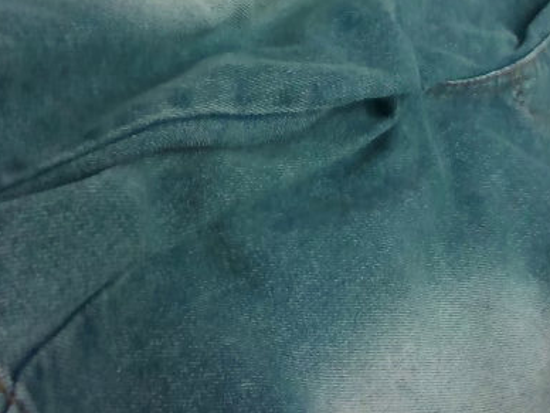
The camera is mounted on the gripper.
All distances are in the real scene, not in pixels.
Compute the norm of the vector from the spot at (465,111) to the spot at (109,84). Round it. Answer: In the real scene, the spot at (465,111) and the spot at (109,84) are separated by 7 in, point to point.
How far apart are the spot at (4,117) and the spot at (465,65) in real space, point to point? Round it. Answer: Measured in 3D, the distance from the spot at (4,117) to the spot at (465,65) is 8 in.
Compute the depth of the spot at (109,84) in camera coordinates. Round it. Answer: The depth at the spot at (109,84) is 10 in.
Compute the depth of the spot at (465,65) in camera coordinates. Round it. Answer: The spot at (465,65) appears at a camera distance of 14 in.
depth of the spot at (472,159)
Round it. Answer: Along the camera's viewing axis, the spot at (472,159) is 14 in out.
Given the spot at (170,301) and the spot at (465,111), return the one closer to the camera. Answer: Of the two, the spot at (170,301) and the spot at (465,111), the one nearest the camera is the spot at (170,301).
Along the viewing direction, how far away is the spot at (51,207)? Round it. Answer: Looking through the camera, the spot at (51,207) is about 8 in away.
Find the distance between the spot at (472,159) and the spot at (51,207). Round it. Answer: From the spot at (472,159) to the spot at (51,207) it is 8 in.
